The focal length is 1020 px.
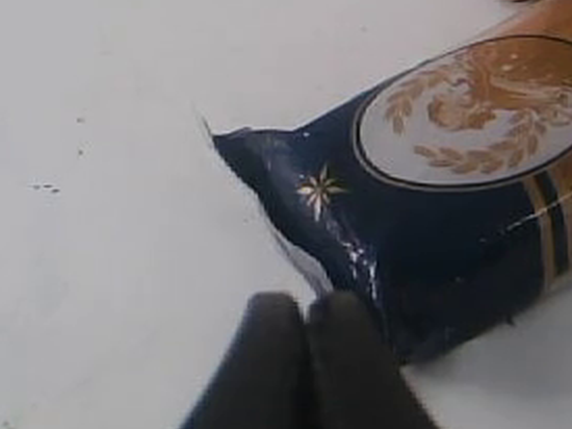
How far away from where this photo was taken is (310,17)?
0.383m

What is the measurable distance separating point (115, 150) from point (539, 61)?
0.479ft

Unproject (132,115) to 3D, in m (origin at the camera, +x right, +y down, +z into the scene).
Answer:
(-0.055, -0.035, 0.362)

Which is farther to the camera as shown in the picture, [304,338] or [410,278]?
[410,278]

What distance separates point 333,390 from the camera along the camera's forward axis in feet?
0.310

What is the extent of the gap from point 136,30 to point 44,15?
43 mm

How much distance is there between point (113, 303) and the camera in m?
0.308

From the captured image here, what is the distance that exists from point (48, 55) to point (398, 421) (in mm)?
327

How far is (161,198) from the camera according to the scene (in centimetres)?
33.3

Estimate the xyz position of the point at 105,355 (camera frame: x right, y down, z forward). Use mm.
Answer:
(-51, 39, 296)

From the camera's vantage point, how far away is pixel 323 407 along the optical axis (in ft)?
0.304

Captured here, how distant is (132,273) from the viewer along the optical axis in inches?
12.36

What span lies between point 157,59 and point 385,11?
88 mm

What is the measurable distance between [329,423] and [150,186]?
253 millimetres

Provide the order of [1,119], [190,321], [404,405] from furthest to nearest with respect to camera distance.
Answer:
[1,119] > [190,321] > [404,405]

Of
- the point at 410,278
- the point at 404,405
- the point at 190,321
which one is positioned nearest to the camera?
the point at 404,405

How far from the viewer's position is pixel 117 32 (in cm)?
39.3

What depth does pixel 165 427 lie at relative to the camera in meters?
0.284

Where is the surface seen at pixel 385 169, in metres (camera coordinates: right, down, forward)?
(0.026, -0.012, 0.270)

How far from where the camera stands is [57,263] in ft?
1.058

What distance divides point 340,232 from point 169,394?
0.068 meters

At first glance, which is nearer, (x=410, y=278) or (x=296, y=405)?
(x=296, y=405)

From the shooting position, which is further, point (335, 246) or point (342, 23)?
point (342, 23)
